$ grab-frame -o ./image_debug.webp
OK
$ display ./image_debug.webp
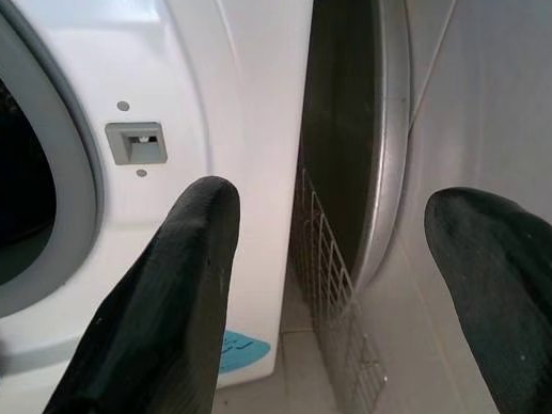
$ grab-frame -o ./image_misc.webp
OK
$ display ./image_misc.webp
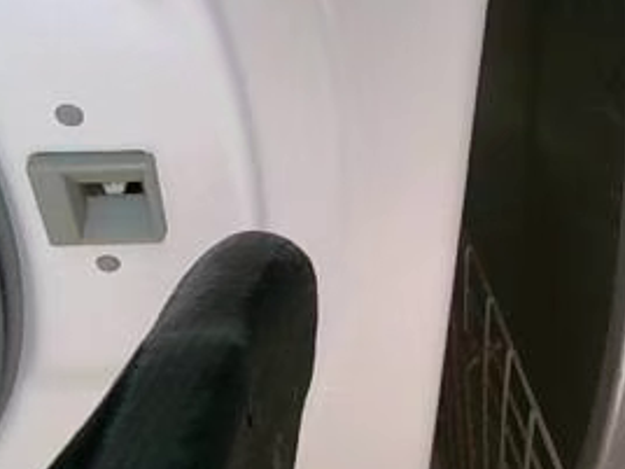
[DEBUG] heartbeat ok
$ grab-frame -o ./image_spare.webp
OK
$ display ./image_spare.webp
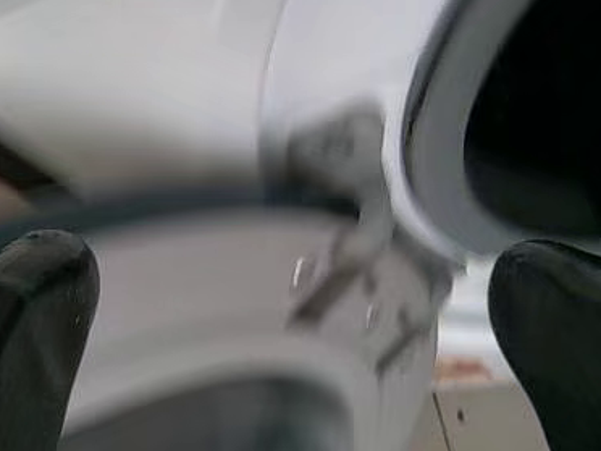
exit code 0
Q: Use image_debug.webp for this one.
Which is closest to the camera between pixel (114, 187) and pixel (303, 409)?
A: Pixel (114, 187) is closer.
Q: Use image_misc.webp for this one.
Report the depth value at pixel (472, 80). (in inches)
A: Looks like 8.0 inches.
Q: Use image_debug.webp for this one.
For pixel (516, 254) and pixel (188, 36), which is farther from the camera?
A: Pixel (188, 36) sits farther back.
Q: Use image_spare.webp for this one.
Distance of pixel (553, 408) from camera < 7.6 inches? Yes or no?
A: Yes
